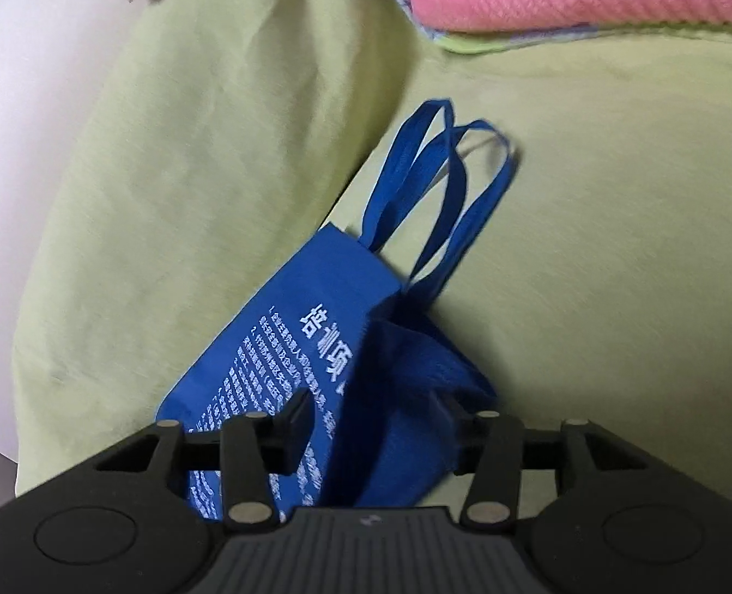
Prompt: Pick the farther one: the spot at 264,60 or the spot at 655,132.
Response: The spot at 264,60 is deeper.

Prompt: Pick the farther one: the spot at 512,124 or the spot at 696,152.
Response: The spot at 512,124 is deeper.

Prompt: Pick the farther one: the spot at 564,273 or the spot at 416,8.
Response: The spot at 416,8 is deeper.

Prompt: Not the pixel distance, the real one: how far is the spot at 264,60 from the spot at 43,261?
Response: Around 549 millimeters.

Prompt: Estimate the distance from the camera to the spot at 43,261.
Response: Roughly 593 millimeters from the viewpoint.

